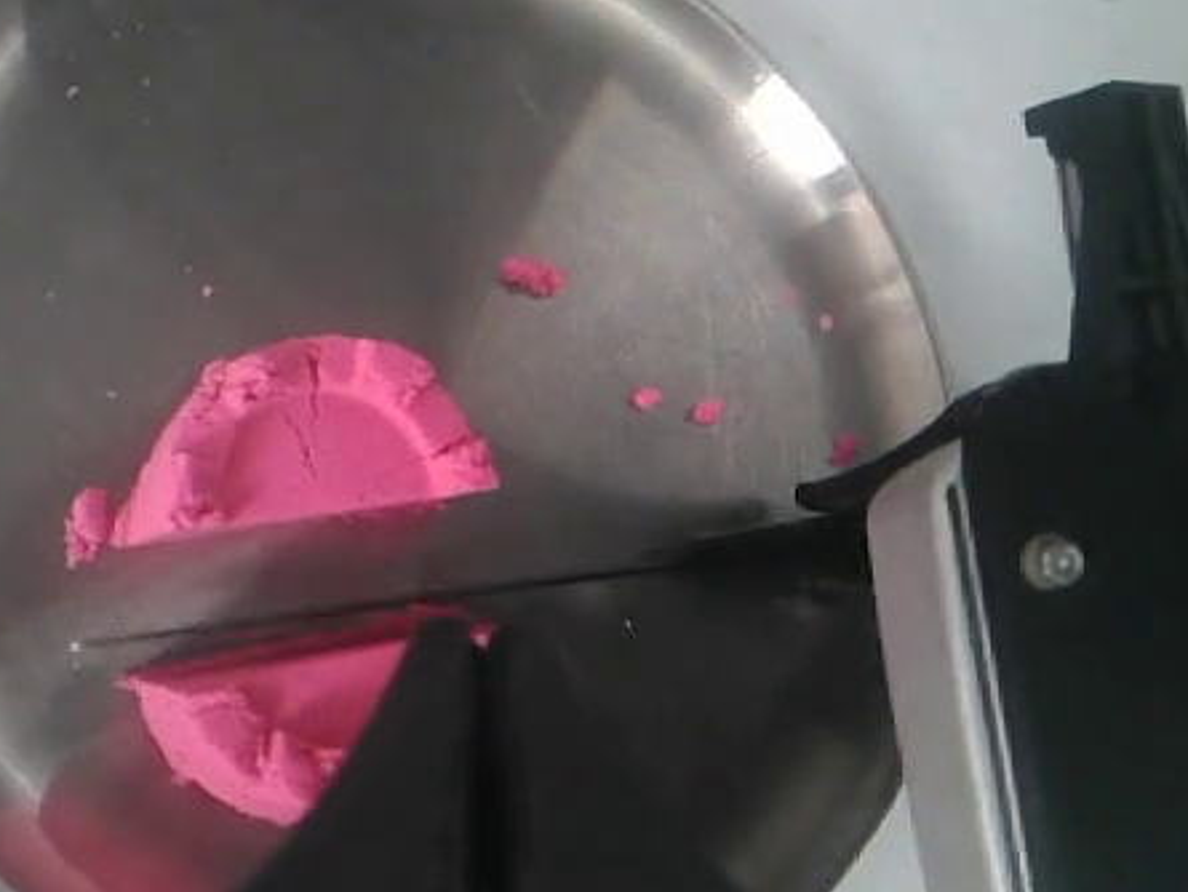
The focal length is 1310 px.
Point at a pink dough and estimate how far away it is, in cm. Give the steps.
Location: (313, 425)
Opposite edges: (280, 343), (305, 517)
Span in the image = sqrt((305 - 280)^2 + (517 - 343)^2) = 176 px
True span ≈ 3.4 cm
Distance from the camera = focal length * true span / span in the image = 1310 * 3.4 / 176 = 25.3 cm
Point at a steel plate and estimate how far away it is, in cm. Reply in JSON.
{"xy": [305, 92], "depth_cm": 30.7}
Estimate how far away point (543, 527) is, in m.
0.29
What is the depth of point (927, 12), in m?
0.39
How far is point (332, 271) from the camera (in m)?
0.30
